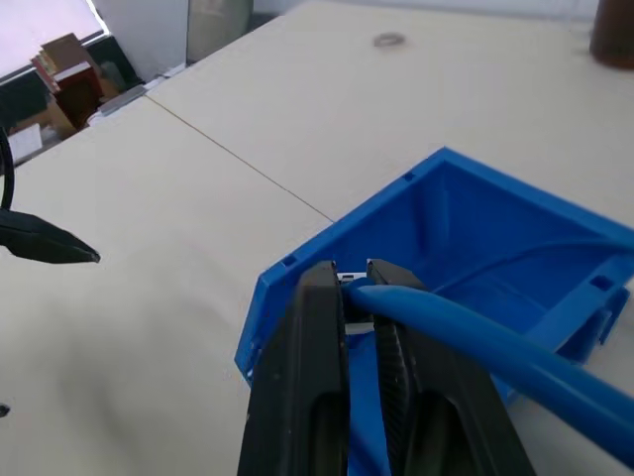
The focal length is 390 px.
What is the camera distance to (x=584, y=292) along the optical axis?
0.505ft

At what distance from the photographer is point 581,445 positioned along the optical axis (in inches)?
7.39

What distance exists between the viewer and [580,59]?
0.42 m

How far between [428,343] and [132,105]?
77.2 cm

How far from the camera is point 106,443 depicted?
262 mm

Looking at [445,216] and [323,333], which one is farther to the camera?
[445,216]

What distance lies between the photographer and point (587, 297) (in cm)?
15.2

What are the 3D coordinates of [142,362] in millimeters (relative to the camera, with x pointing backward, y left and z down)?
(-300, 131, 95)

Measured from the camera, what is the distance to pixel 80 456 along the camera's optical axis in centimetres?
26.1

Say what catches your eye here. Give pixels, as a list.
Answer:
- sky-blue cable (475, 342)

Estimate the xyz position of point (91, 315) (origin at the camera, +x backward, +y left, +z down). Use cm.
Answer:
(-35.1, 20.0, 6.9)

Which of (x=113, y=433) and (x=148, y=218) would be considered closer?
(x=113, y=433)

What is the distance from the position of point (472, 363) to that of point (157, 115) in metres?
0.68

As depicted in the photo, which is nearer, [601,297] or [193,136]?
[601,297]

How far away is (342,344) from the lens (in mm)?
64

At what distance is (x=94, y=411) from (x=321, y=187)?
0.26 m

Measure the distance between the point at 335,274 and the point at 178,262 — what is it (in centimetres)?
31.2

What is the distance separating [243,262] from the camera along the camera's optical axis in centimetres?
34.5
